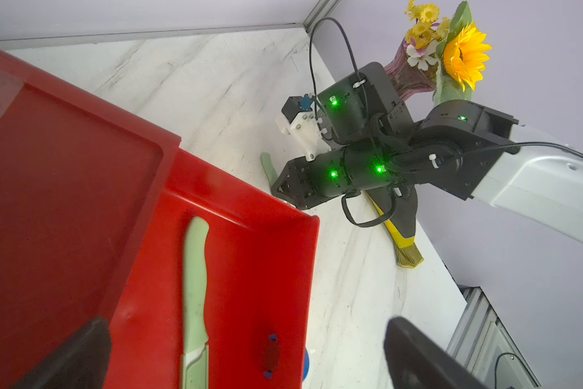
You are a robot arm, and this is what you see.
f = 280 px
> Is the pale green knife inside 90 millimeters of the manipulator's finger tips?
Nope
